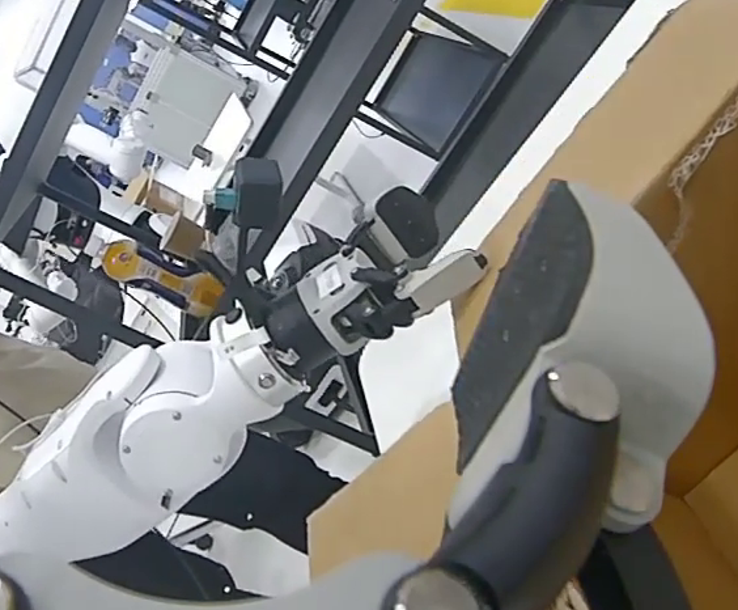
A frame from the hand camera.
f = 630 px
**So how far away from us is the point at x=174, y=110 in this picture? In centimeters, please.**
267.3cm or so.

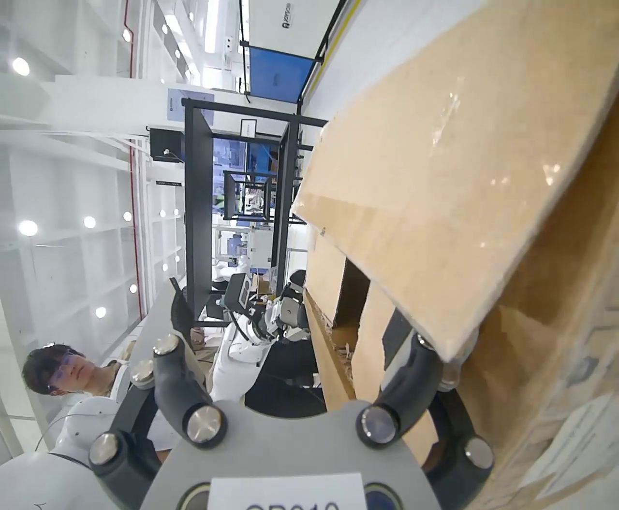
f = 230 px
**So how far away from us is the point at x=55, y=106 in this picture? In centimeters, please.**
270.2cm or so.

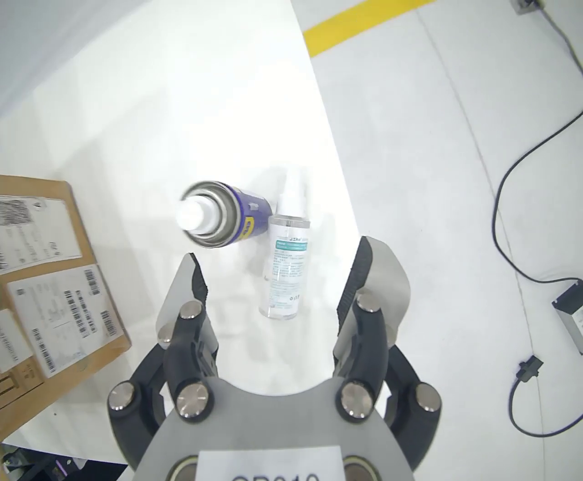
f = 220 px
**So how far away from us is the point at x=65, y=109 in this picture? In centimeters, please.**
26.0cm or so.

